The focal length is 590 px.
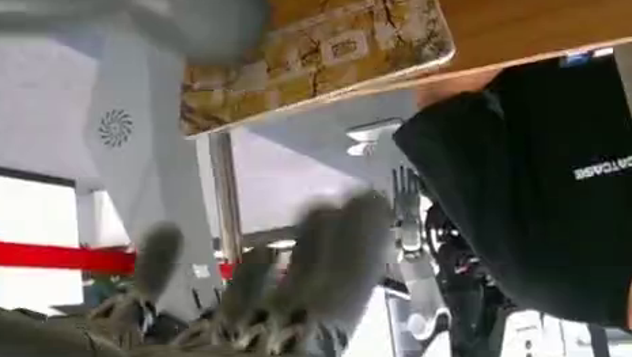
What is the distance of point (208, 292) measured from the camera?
4.401ft

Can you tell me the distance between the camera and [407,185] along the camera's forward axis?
1.951 meters

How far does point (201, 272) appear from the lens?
1.332m

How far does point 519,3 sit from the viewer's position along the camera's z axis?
162 millimetres
